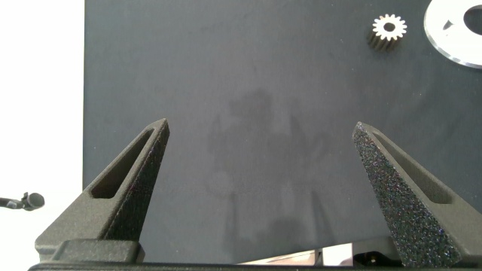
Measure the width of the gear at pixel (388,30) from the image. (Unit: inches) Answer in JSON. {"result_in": 1.5}
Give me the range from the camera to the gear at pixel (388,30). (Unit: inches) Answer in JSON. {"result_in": 12.9}
